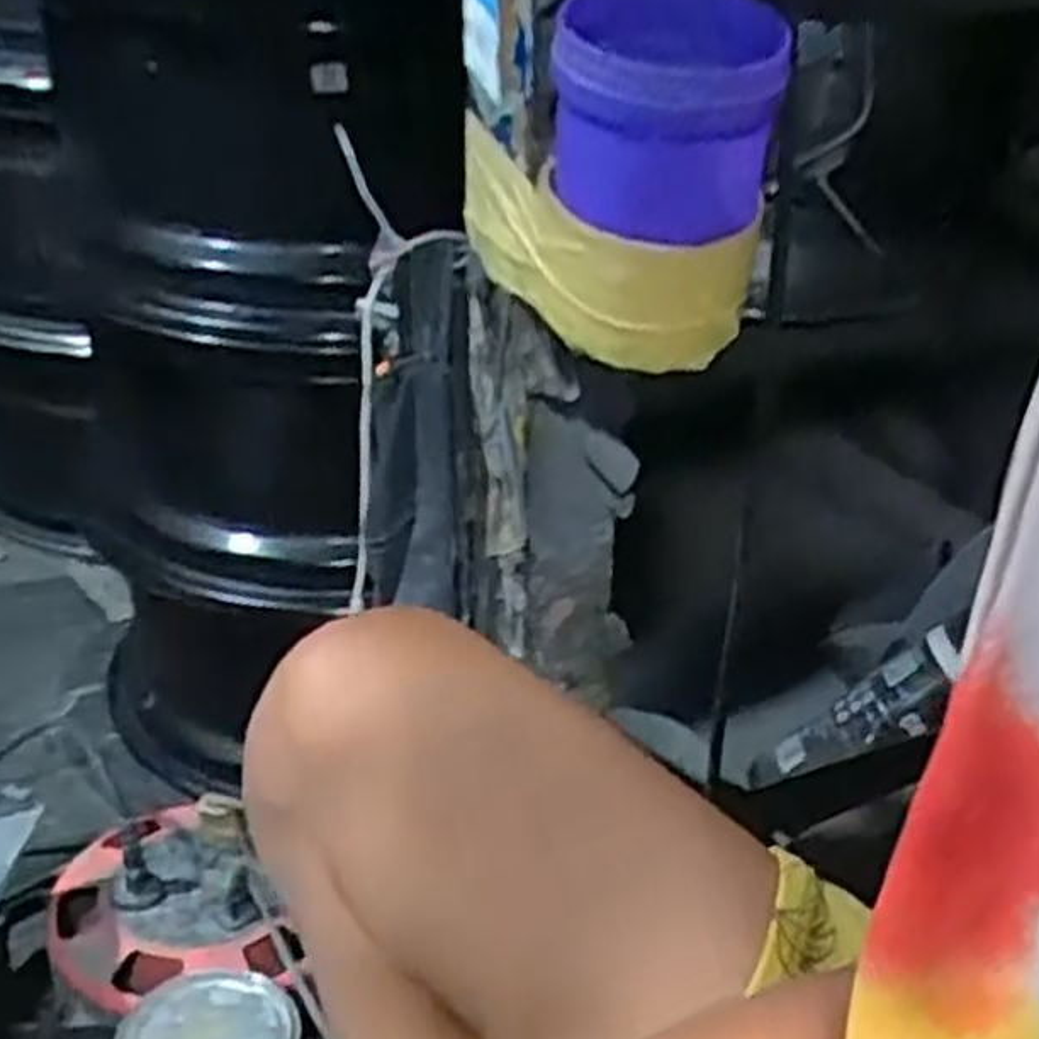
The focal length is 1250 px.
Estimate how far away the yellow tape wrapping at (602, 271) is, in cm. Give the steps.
Opposite edges: (463, 213), (745, 304)
True size ≈ 11.5 cm
Size in the image = √((745 - 463)² + (304 - 213)²) = 296 px
Distance from the camera = focal length · true size / size in the image = 1250 · 11.5 / 296 = 48.6 cm
